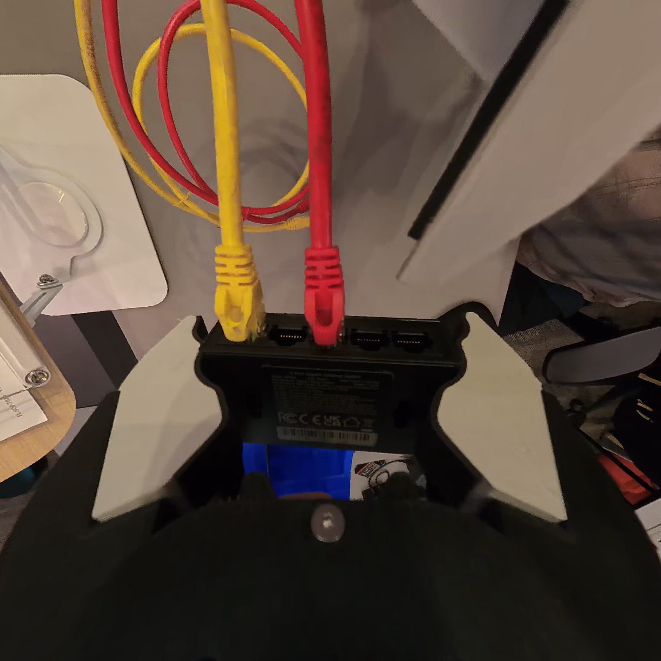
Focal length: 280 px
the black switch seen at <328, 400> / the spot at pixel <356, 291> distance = 31.9 centimeters
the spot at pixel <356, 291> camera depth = 40.3 centimeters
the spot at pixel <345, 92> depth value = 29.1 centimeters
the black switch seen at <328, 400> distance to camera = 9.8 centimeters
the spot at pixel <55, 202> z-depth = 28.7 centimeters
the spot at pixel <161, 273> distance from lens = 34.3 centimeters
